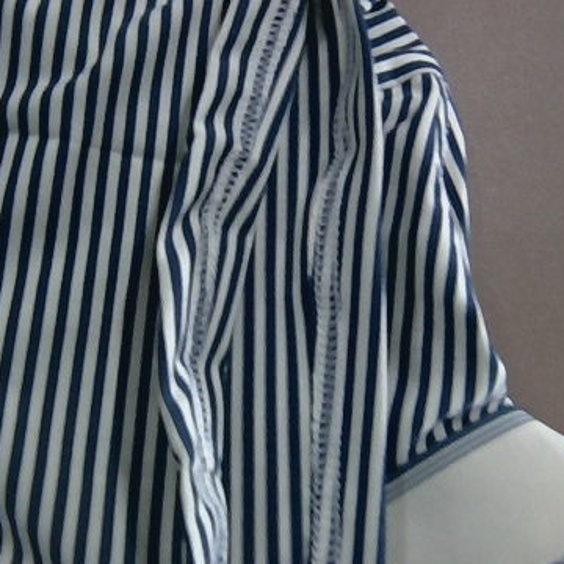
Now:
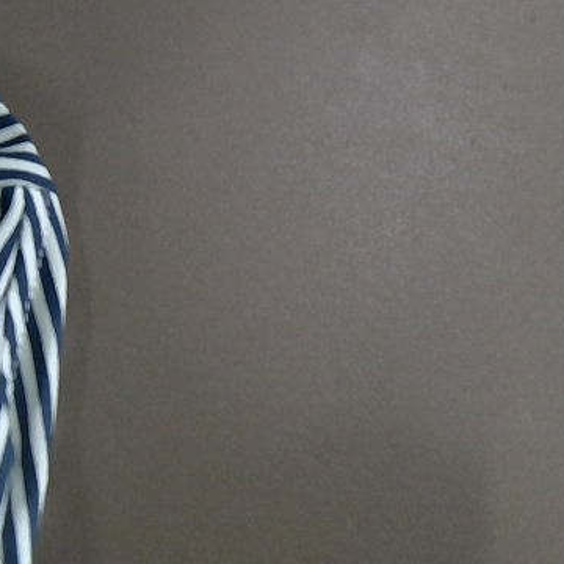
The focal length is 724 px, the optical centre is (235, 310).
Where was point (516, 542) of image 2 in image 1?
out of view
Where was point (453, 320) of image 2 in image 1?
out of view
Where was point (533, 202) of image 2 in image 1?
out of view
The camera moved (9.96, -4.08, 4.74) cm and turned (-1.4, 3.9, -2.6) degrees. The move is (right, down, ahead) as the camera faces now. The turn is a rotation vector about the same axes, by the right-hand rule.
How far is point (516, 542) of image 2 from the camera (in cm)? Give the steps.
In image 1: out of view, so can't triangulate
Depth by eye ≈ 17.8 cm
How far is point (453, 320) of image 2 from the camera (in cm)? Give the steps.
In image 1: out of view, so can't triangulate
Depth by eye ≈ 18.8 cm
